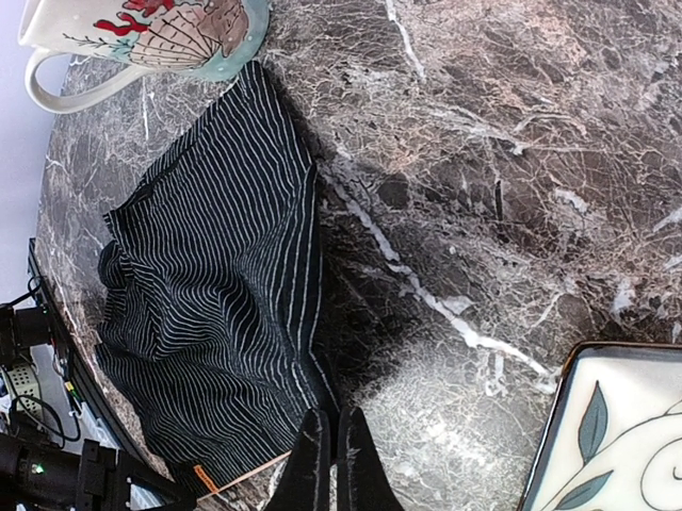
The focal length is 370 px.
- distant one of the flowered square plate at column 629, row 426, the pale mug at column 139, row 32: the pale mug
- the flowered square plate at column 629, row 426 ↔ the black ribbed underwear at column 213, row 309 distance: 9.4in
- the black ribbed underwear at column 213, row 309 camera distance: 9.0in
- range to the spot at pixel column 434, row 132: 6.1in
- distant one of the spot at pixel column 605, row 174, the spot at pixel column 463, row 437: the spot at pixel column 463, row 437
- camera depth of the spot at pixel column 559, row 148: 5.0in
